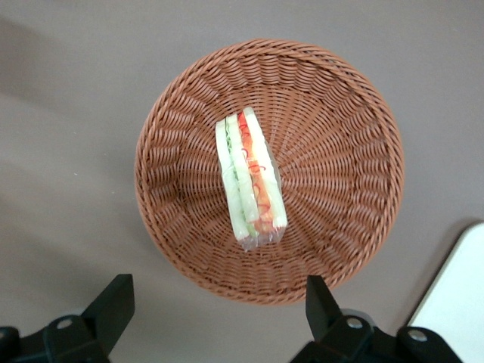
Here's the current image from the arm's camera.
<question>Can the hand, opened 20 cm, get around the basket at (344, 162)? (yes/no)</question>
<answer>no</answer>
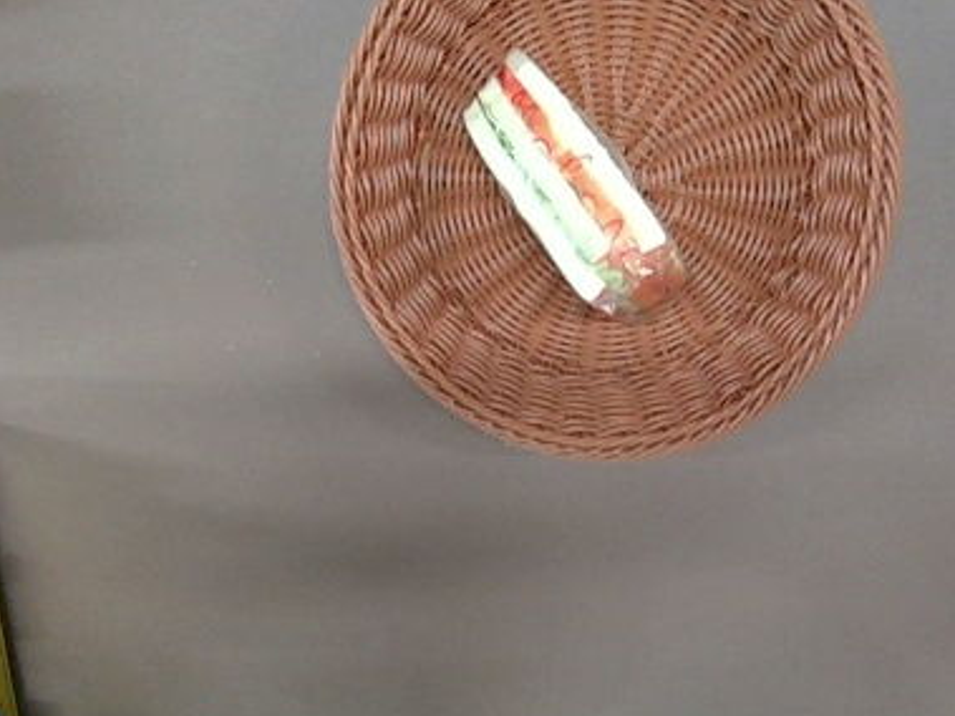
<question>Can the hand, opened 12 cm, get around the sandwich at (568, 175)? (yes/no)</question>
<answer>yes</answer>
